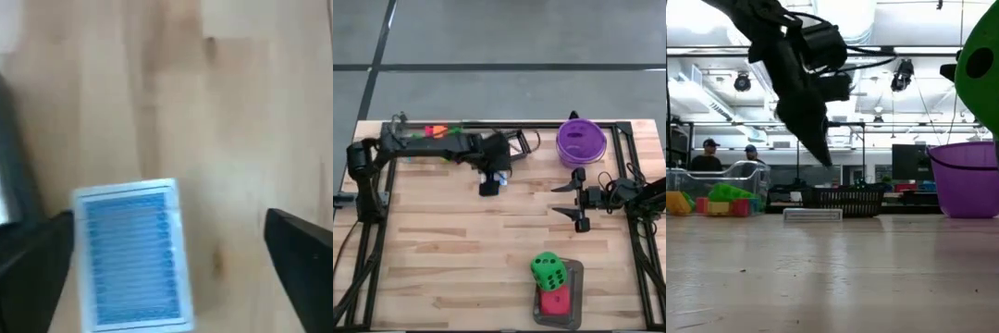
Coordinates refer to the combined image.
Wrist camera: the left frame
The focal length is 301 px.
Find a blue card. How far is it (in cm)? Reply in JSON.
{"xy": [134, 255], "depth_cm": 17.9}
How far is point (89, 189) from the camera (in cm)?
18.4
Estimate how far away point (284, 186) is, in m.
0.193
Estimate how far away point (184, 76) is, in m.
0.206
